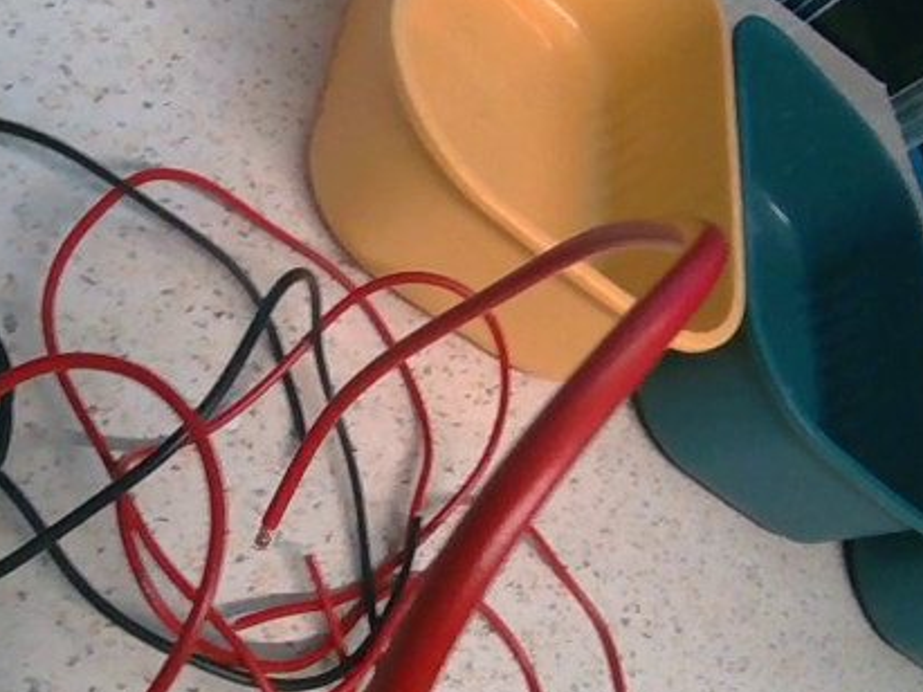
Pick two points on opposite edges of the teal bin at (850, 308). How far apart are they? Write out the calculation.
Physical size ≈ 24.0 cm
Edge pixels: (742, 24), (817, 540)
Size in the image = sqrt((817 - 742)^2 + (540 - 24)^2) = 521 px
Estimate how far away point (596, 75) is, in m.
0.425
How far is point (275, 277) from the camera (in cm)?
27.5
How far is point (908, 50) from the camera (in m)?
0.721
